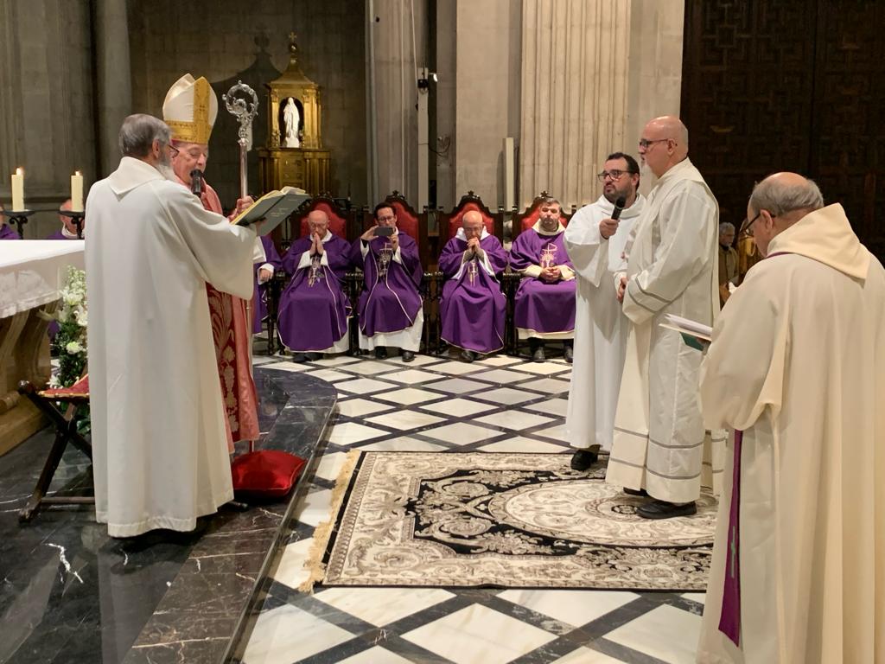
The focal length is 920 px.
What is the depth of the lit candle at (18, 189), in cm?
507.0
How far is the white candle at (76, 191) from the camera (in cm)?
480.1
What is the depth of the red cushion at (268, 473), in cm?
414.5
